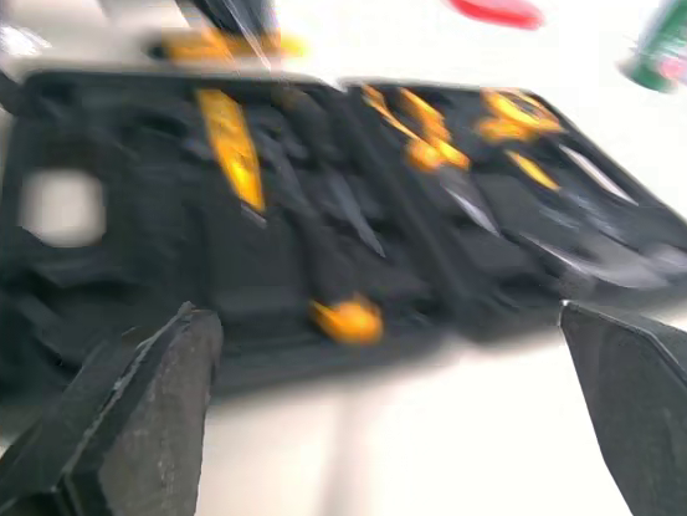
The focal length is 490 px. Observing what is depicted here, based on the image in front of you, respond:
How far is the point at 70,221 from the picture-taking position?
0.778 ft

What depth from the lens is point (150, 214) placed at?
9.78 inches

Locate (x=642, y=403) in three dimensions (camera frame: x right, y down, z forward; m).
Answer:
(0.044, 0.022, 0.070)

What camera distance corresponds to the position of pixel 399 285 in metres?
0.24

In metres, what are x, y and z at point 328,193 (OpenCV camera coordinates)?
(-0.008, -0.037, 0.274)

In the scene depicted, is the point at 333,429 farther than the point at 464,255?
No

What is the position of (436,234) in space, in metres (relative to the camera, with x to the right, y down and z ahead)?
(0.049, -0.013, 0.255)

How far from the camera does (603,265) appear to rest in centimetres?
26.6

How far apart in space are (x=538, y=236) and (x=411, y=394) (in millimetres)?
125

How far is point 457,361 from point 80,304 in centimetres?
16.5

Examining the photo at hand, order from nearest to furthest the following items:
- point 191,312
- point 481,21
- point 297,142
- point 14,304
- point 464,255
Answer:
point 191,312 < point 14,304 < point 464,255 < point 297,142 < point 481,21

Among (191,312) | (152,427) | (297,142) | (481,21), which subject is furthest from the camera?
(481,21)

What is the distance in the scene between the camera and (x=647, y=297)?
0.26 m

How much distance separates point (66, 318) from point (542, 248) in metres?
0.23

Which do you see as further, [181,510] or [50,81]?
[50,81]

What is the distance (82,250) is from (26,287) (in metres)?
0.02

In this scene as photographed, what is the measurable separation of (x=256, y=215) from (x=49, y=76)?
0.16m

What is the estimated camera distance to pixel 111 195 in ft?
0.76

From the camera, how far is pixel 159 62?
386mm

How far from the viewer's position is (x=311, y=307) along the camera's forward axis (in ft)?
0.70

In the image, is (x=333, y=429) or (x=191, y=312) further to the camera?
(x=333, y=429)

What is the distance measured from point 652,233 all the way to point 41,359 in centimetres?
34.0

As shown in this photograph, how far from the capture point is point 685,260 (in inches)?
11.39
